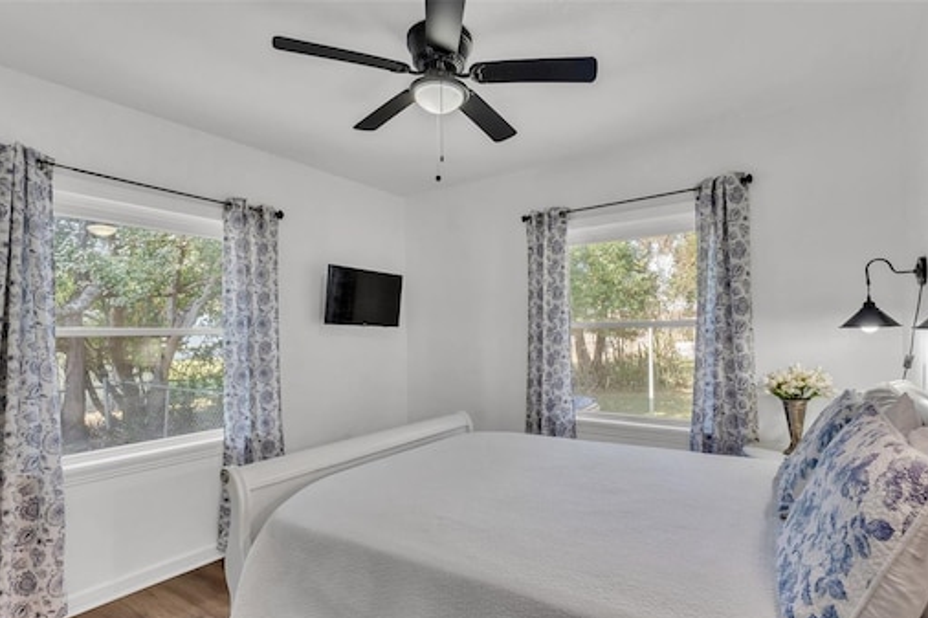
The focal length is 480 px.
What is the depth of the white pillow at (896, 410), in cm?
141.0
